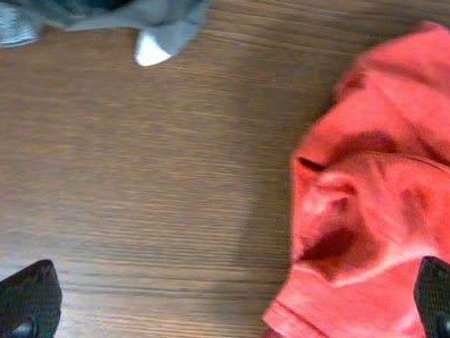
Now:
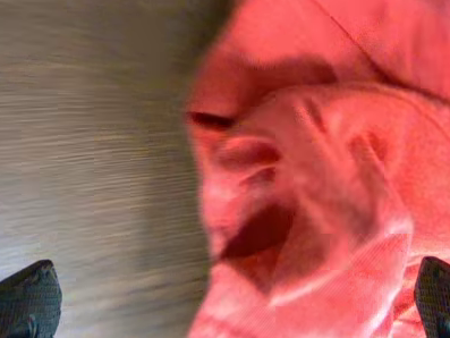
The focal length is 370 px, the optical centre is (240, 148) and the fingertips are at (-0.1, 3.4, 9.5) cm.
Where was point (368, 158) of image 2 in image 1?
[414, 205]
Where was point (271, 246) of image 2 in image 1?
[337, 255]
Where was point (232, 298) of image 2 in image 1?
[303, 290]
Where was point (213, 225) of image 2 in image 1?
[298, 234]
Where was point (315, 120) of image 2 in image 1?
[380, 172]
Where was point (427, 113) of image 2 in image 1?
out of view
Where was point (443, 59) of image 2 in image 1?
out of view
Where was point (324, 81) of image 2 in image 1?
[391, 151]
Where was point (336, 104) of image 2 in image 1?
[396, 165]
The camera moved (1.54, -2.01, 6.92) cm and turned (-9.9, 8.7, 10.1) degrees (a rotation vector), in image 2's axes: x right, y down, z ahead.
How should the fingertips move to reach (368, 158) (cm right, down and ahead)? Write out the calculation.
In image 1: (414, 205)
Lens distortion: small
With the camera's turn undone = (414, 205) rotated by (9.9, -8.7, -10.1) degrees = (350, 115)
Parallax in y = 115 - 158 = -43 px
Pixels from centre = 115 - 148 = -33 px
Depth = (focal length * move down - pixels from centre * move ahead) / parallax = (370 * (-2.01) - (-33) * 6.92) / (-43) = (-743.7 - (-228.36)) / (-43) = -515.34 / (-43) = 12.0 cm
Right of the camera = (x - centre x) * depth / focal length = (368 - 240) * 12.0 / 370 = 4.2 cm
Down from the camera = (y - centre y) * depth / focal length = (158 - 148) * 12.0 / 370 = 0.3 cm
Offset = (right, down, depth) - fingertips = (4.2, 0.3, 12.0) - (-0.1, 3.4, 9.5) = (4.3, -3.1, 2.5) cm
If I closed now, would that point be between the fingertips? no
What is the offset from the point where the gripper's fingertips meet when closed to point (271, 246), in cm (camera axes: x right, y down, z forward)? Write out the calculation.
In image 1: (337, 255)
Lens distortion: small
With the camera's turn undone = (337, 255) rotated by (9.9, -8.7, -10.1) degrees = (288, 174)
Parallax in y = 174 - 246 = -72 px
Pixels from centre = 174 - 148 = 26 px
Depth = (focal length * move down - pixels from centre * move ahead) / parallax = (370 * (-2.01) - 26 * 6.92) / (-72) = (-743.7 - 179.92) / (-72) = -923.62 / (-72) = 12.8 cm
Right of the camera = (x - centre x) * depth / focal length = (271 - 240) * 12.8 / 370 = 1.1 cm
Down from the camera = (y - centre y) * depth / focal length = (246 - 148) * 12.8 / 370 = 3.4 cm
Offset = (right, down, depth) - fingertips = (1.1, 3.4, 12.8) - (-0.1, 3.4, 9.5) = (1.2, 0.0, 3.3) cm
If I closed now, would that point be between the fingertips? no
